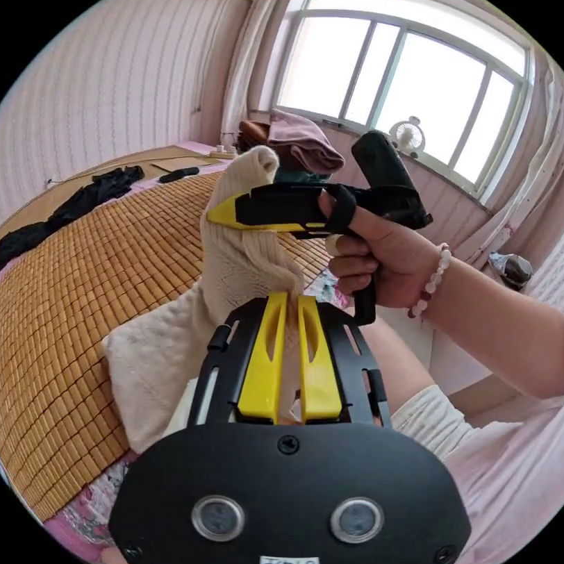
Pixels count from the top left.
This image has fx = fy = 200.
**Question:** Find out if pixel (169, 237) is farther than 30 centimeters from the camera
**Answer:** Yes

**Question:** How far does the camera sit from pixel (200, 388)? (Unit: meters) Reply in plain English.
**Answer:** Relative to the camera, pixel (200, 388) sits at a depth of 0.06 meters.

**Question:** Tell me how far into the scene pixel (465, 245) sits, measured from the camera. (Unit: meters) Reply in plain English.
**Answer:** The z-distance from the camera to pixel (465, 245) is 1.34 meters.

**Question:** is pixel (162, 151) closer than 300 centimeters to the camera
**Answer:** Yes

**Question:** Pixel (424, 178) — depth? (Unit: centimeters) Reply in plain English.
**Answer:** In this image, the depth of pixel (424, 178) is roughly 135 centimeters.

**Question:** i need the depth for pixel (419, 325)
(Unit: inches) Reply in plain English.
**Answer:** From the lens, pixel (419, 325) is about 58 inches away.

